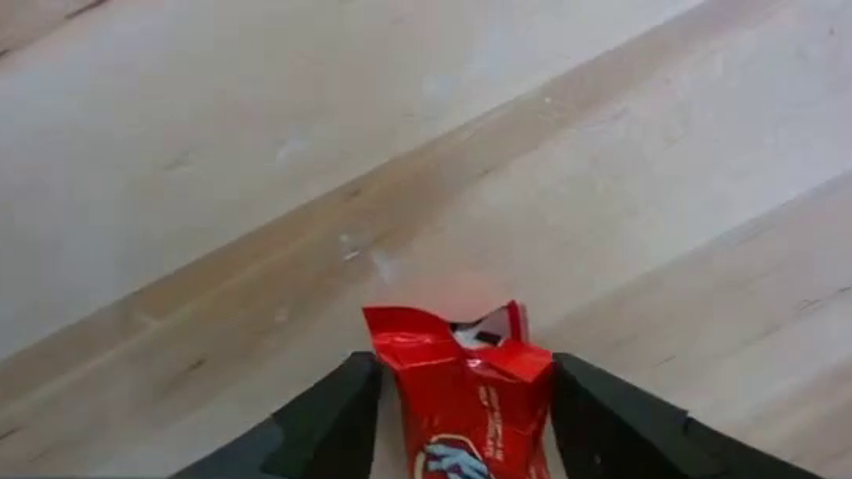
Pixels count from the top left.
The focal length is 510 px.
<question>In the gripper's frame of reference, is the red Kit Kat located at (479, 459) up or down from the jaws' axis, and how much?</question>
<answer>Down 11 millimetres.</answer>
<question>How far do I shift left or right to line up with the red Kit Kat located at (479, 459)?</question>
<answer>Right 2 millimetres.</answer>
